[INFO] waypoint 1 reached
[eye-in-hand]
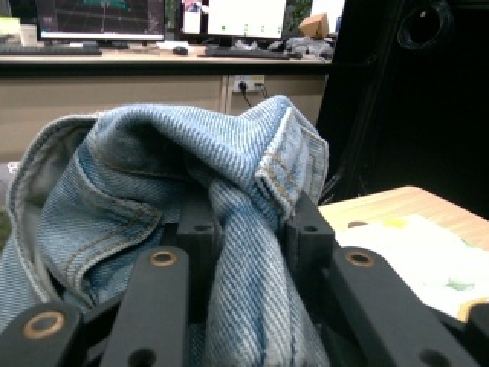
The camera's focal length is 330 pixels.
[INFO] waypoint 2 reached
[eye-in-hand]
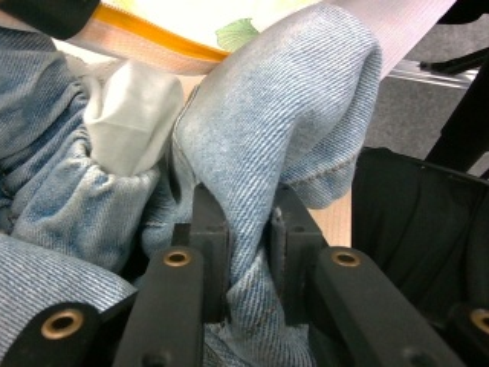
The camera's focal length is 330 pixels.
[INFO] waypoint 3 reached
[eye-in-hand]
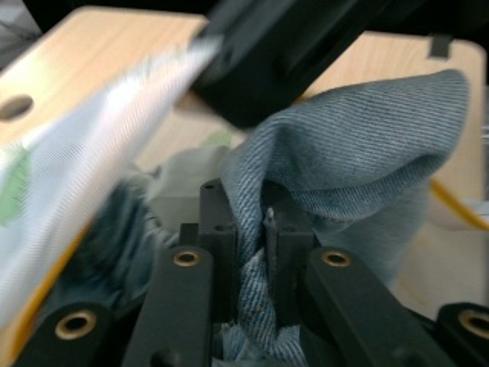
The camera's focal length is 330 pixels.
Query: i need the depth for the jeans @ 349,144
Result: 0.1 metres.
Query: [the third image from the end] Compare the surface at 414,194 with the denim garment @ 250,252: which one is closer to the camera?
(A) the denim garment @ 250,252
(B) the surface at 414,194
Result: (A) the denim garment @ 250,252
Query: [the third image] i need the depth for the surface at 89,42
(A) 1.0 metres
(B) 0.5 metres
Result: (B) 0.5 metres
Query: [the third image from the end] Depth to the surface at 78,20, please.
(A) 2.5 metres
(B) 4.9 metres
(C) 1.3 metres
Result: (C) 1.3 metres
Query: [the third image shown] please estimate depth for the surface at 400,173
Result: 0.1 metres.
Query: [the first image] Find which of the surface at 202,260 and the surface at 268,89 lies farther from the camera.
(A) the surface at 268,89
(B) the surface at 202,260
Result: (A) the surface at 268,89
